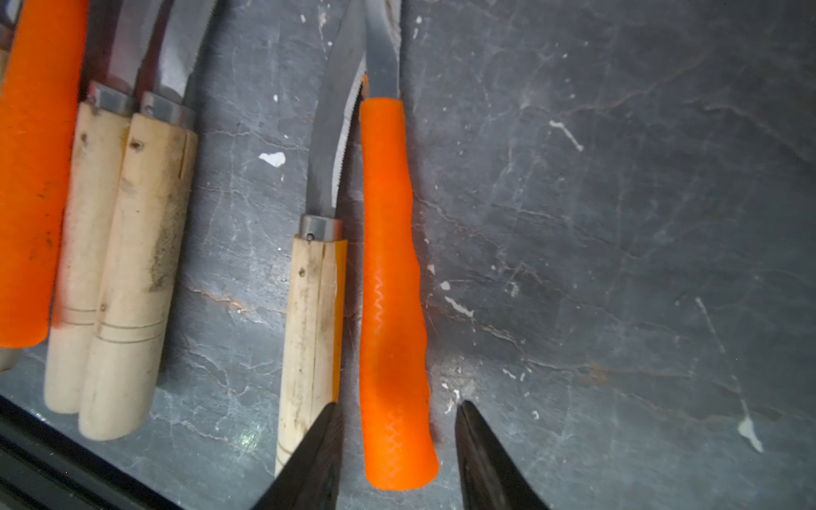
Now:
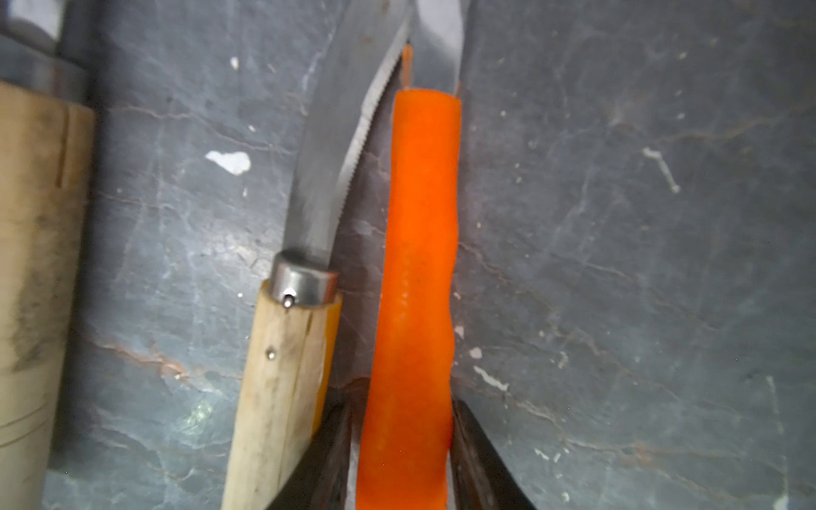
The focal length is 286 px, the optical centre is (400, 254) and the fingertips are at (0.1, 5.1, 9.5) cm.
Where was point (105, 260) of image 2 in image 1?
[198, 229]
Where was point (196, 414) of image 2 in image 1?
[251, 340]
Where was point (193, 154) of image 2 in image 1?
[251, 156]
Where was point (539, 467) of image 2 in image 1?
[509, 385]
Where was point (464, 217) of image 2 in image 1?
[426, 182]
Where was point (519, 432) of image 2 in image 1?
[487, 352]
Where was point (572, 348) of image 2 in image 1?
[520, 278]
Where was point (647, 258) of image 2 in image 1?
[568, 202]
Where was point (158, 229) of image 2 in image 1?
[230, 206]
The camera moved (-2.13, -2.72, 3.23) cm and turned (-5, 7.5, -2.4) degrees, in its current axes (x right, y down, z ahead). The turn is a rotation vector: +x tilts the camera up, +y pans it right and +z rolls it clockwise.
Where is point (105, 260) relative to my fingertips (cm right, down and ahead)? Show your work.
In image 1: (198, 229)
Lens distortion: small
Corrected for the turn = (198, 229) rotated by (5, -7.5, 2.4) degrees = (134, 189)
Disparity in y = 189 - 260 = -71 px
Pixels from centre = 189 - 254 = -65 px
Depth = (focal length × move down - pixels from centre × move ahead) / disparity = (286 × (-2.72) - (-65) × 3.23) / (-71) = (-777.92 - (-209.95)) / (-71) = -567.97 / (-71) = 8.0 cm
Right of the camera = (x - centre x) × depth / focal length = (105 - 400) × 8.0 / 286 = -8.3 cm
Down from the camera = (y - centre y) × depth / focal length = (260 - 254) × 8.0 / 286 = 0.2 cm
Offset = (right, down, depth) - fingertips = (-8.3, 0.2, 8.0) - (0.1, 5.1, 9.5) = (-8.4, -4.9, -1.5) cm
Is that point where the fingertips would close? no
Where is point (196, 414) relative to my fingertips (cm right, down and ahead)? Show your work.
In image 1: (251, 340)
Lens distortion: small
Corrected for the turn = (251, 340) rotated by (5, -7.5, 2.4) degrees = (200, 312)
Disparity in y = 312 - 414 = -102 px
Pixels from centre = 312 - 254 = 58 px
Depth = (focal length × move down - pixels from centre × move ahead) / disparity = (286 × (-2.72) - 58 × 3.23) / (-102) = (-777.92 - 187.34) / (-102) = -965.26 / (-102) = 9.5 cm
Right of the camera ≈ -6.8 cm
Down from the camera ≈ 4.9 cm
Offset = (right, down, depth) - fingertips = (-6.8, 4.9, 9.5) - (0.1, 5.1, 9.5) = (-6.9, -0.2, 0.0) cm
Is that point where the fingertips would close? no
